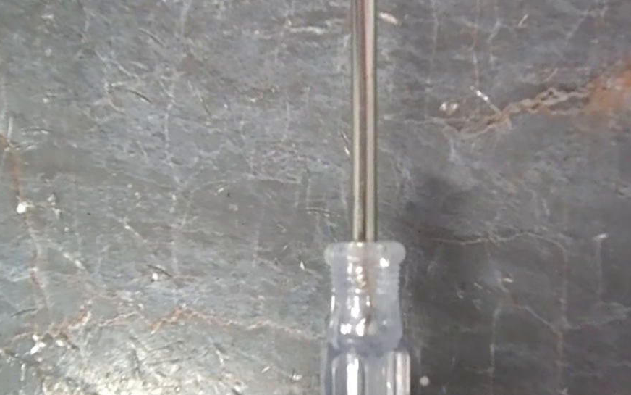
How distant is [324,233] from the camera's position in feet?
0.378

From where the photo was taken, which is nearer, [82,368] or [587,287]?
[587,287]

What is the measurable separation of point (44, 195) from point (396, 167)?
0.091 metres

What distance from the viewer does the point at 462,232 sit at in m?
0.108

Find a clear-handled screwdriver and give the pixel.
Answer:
(365,330)

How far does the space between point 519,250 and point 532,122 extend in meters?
0.027

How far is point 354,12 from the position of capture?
0.379 feet

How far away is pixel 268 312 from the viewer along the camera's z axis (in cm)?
11.7

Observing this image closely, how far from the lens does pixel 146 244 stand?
0.126 meters

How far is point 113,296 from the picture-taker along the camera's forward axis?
0.127 metres

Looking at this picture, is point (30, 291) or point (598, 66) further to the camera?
point (30, 291)

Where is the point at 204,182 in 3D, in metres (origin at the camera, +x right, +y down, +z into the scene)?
(-0.026, -0.003, 0.123)

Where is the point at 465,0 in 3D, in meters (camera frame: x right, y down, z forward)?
(0.035, -0.042, 0.111)

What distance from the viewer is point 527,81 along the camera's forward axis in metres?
0.106

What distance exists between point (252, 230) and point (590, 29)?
0.290 feet

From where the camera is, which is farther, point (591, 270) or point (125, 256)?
point (125, 256)

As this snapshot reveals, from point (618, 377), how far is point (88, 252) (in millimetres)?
128

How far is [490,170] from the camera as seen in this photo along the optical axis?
0.351 feet
